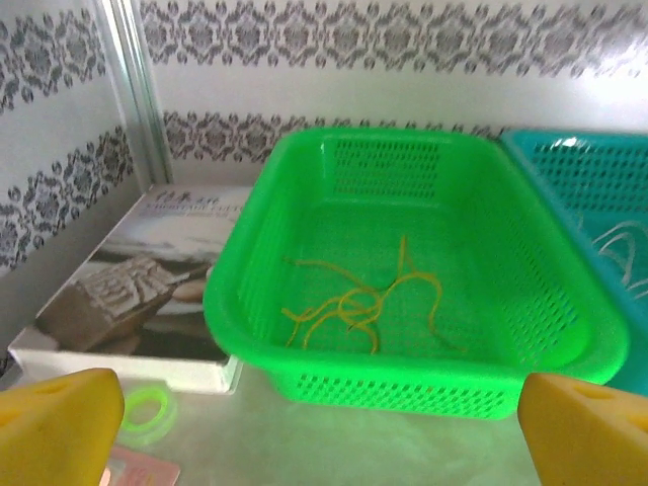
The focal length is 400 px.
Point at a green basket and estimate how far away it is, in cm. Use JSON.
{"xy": [244, 274], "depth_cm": 30.6}
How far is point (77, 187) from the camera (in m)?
0.46
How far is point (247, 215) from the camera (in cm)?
33.9
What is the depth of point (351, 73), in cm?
49.1
